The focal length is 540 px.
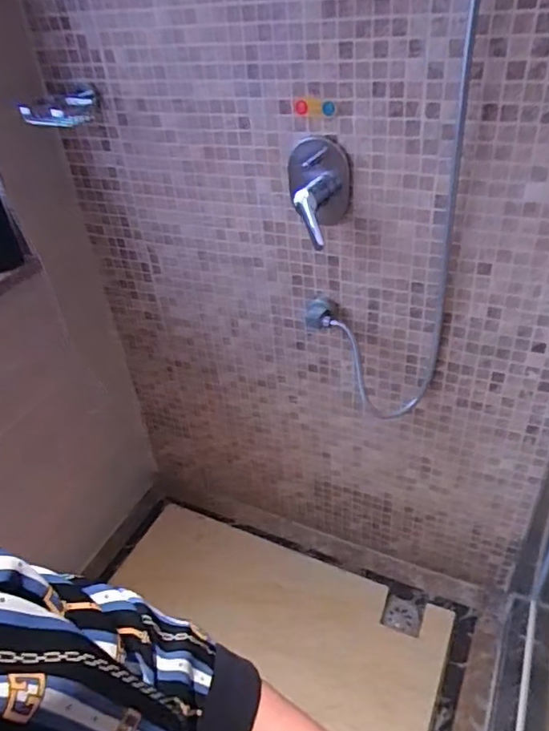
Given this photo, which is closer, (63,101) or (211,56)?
(211,56)

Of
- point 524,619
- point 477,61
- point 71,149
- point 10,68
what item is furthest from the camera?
point 524,619

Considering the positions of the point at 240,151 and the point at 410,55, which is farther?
the point at 240,151

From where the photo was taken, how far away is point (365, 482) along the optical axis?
1.390 m

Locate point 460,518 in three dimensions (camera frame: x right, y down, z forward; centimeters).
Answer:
(44.5, 36.7, 130.0)

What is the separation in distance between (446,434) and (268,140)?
711 millimetres

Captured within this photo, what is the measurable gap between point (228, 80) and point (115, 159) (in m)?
0.289

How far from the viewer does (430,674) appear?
48.03 inches

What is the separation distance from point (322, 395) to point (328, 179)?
50.6 cm

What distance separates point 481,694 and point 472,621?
0.569 feet

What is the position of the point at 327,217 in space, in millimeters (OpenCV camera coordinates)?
(100, -278, 1023)

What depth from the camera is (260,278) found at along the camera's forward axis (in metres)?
1.142

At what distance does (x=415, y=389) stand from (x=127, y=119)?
2.539 feet

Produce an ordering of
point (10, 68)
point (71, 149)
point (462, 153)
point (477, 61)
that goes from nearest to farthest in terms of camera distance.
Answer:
point (477, 61), point (462, 153), point (10, 68), point (71, 149)

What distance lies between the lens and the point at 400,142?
88.0 centimetres

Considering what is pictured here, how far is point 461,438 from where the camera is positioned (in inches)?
46.27

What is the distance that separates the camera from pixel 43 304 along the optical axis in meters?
1.104

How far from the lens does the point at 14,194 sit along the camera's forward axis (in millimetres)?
981

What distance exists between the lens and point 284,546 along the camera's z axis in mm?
1539

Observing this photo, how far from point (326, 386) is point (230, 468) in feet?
1.554

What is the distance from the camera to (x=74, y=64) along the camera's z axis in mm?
932

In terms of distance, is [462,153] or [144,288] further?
[144,288]

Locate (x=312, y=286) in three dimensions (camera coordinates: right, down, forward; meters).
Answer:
(0.079, -0.162, 1.114)
